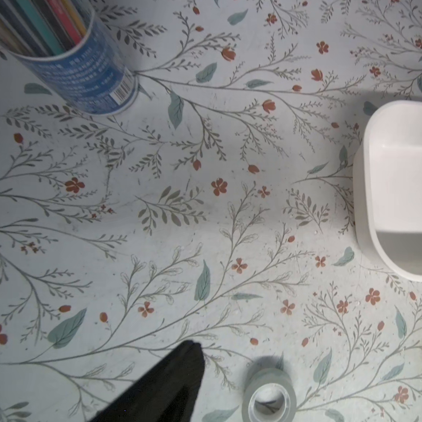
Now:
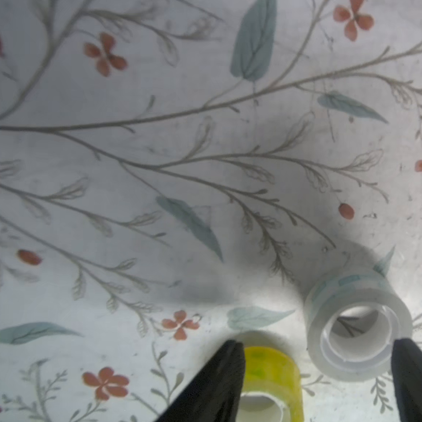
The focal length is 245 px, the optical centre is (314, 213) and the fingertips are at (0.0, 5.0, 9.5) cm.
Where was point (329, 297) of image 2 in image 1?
[250, 389]
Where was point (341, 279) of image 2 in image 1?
[256, 378]
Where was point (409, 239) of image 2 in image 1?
[289, 345]
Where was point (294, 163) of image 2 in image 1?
[225, 327]
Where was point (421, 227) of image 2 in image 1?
[293, 338]
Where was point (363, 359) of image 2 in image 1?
out of view
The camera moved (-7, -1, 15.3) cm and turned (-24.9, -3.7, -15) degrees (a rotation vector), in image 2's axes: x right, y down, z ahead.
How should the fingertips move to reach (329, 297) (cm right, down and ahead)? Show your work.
Match in image 1: (250, 389)
Lens distortion: small
With the camera's turn undone = (250, 389) rotated by (24.9, 3.7, 15) degrees = (252, 244)
Parallax in x = 252 − 329 = -77 px
Pixels from centre = 252 − 314 = -62 px
Depth = (focal length × move right − pixels from centre × move ahead) ÷ parallax = (245 × (-7) − (-62) × 15.3) ÷ (-77) = (-1715 − (-948.6)) ÷ (-77) = -766.4 ÷ (-77) = 10.0 cm
Right of the camera ≈ 0.6 cm
Down from the camera ≈ 3.2 cm
From the fingertips = (right, down, depth) − fingertips = (0.6, 3.2, 10.0) − (0.0, 5.0, 9.5) = (0.6, -1.8, 0.5) cm
Between the fingers? maybe
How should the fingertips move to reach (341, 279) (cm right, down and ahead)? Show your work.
Match in image 1: (256, 378)
Lens distortion: small
With the camera's turn undone = (256, 378) rotated by (24.9, 3.7, 15) degrees = (258, 237)
Parallax in x = 258 − 341 = -83 px
Pixels from centre = 258 − 314 = -56 px
Depth = (focal length × move right − pixels from centre × move ahead) ÷ parallax = (245 × (-7) − (-56) × 15.3) ÷ (-83) = (-1715 − (-856.8)) ÷ (-83) = -858.2 ÷ (-83) = 10.3 cm
Right of the camera ≈ 1.1 cm
Down from the camera ≈ 2.6 cm
From the fingertips = (right, down, depth) − fingertips = (1.1, 2.6, 10.3) − (0.0, 5.0, 9.5) = (1.1, -2.4, 0.8) cm
Between the fingers? no
